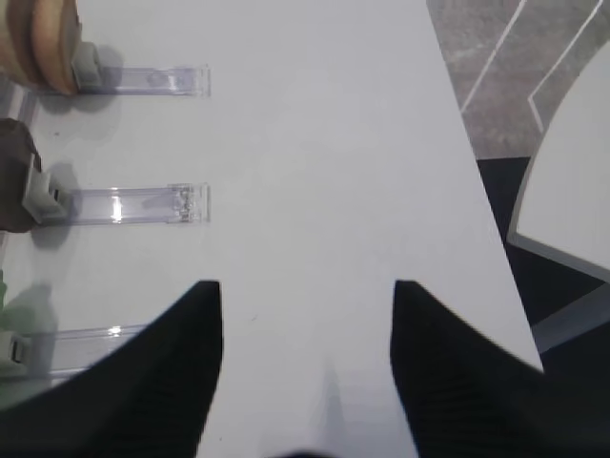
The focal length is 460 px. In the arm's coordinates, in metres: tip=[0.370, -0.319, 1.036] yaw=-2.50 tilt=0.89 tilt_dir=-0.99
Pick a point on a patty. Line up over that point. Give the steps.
Patty: pixel (15, 182)
Where the gripper would land: (277, 416)
Error right in the image ≈ -0.204 m
Error up in the image ≈ 0.153 m
Image right, in the arm's axes = (cos(yaw), sin(yaw)) = (cos(-2.50), sin(-2.50)) = (-0.801, -0.598)
Image up, in the arm's axes = (-sin(yaw), cos(yaw)) = (0.598, -0.801)
Move = error right × image right + error up × image up = -0.204 × (-0.801, -0.598) + 0.153 × (0.598, -0.801) = (0.255, -0.001) m
Target = tip + move = (0.370, -0.319) + (0.255, -0.001) = (0.625, -0.320) m
Distance to move = √(0.255² + (-0.001)²) = 0.255 m
Lined up already (within 0.02 m)? 0.255 ≥ 0.02, so no
